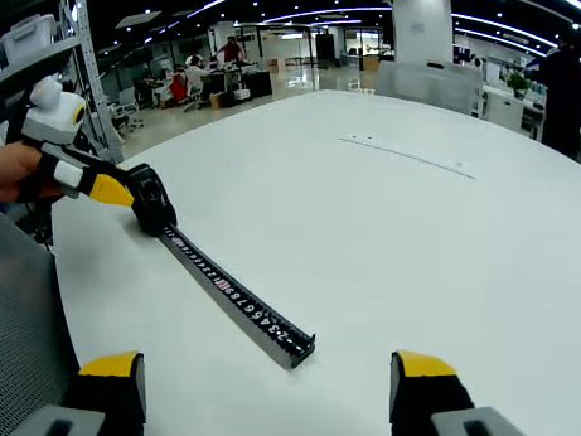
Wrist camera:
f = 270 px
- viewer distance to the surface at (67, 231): 353 mm
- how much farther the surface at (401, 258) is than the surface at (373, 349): 76 mm
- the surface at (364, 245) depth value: 279 mm
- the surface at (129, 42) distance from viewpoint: 4295 mm
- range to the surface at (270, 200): 365 mm
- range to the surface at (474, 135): 594 mm
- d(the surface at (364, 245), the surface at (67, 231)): 482 mm
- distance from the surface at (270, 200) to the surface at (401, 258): 190 mm
